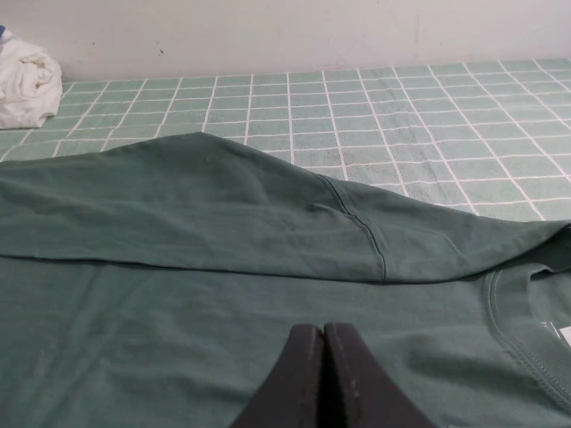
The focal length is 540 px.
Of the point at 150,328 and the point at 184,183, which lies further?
the point at 184,183

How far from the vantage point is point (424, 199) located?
0.450m

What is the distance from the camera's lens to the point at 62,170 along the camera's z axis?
514 mm

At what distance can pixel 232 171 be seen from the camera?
1.573ft

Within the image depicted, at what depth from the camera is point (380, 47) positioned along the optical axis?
73.2 cm

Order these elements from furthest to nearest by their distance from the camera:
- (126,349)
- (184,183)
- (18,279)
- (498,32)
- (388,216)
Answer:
(498,32)
(184,183)
(388,216)
(18,279)
(126,349)

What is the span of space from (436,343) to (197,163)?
27.9 cm

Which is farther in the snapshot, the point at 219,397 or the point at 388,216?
the point at 388,216

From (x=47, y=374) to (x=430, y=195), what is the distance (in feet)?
1.029

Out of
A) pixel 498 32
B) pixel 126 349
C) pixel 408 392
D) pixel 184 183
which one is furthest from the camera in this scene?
pixel 498 32

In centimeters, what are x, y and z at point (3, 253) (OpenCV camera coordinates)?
(-20.7, 2.9, 40.8)

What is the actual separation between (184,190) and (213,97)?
235 mm

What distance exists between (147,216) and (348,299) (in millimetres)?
186

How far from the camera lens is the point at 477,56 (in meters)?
0.741

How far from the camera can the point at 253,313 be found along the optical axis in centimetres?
34.5

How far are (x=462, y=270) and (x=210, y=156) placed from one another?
0.249 metres

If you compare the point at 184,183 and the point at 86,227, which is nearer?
the point at 86,227

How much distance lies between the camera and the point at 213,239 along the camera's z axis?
414 mm

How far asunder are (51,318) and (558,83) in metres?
0.621

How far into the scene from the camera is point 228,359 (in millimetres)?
314

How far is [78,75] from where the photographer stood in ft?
2.487

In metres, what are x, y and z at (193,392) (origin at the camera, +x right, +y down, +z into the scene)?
(-0.050, 0.097, 0.296)

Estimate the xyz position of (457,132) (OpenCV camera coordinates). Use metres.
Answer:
(0.178, -0.084, 0.556)
